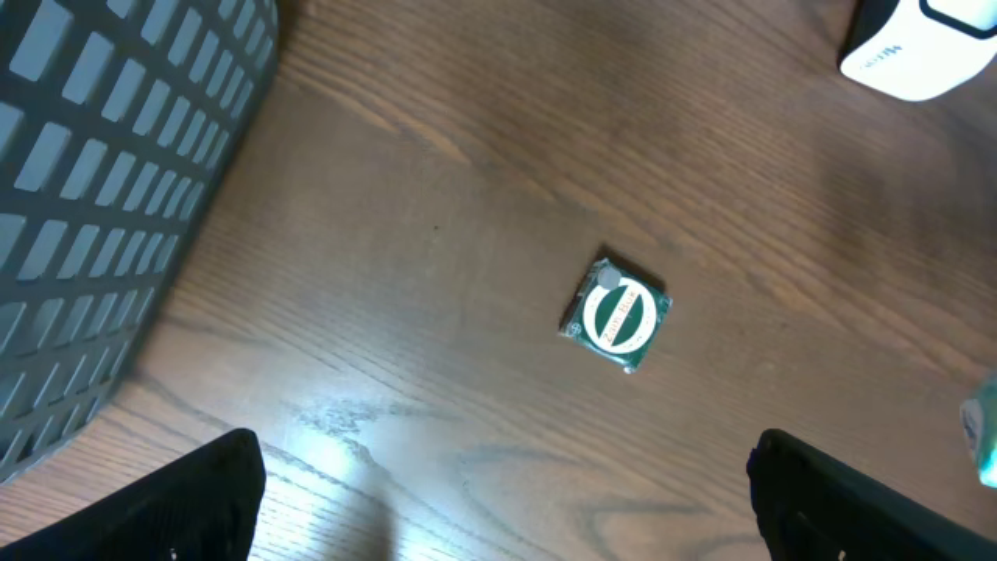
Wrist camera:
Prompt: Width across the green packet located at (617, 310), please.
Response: roughly 66mm

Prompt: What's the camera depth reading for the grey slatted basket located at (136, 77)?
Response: roughly 210mm

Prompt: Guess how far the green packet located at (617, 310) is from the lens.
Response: roughly 377mm

